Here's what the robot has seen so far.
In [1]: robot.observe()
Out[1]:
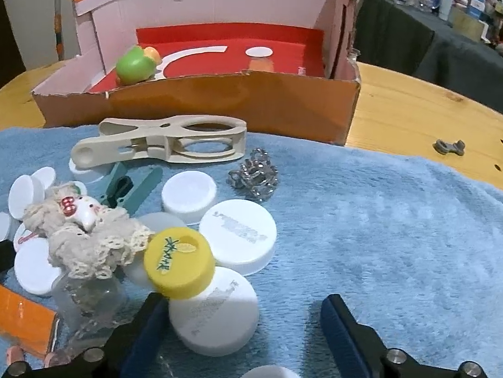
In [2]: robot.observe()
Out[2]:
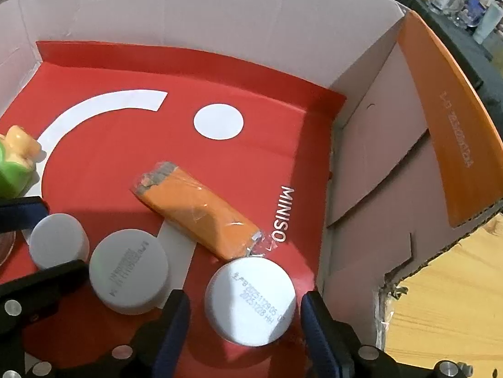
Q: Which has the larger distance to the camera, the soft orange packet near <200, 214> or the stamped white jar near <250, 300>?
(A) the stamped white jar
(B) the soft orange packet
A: B
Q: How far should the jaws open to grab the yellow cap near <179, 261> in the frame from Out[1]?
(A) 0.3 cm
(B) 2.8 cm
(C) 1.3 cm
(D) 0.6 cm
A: B
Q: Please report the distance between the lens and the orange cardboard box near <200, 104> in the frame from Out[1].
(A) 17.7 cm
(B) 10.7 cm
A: A
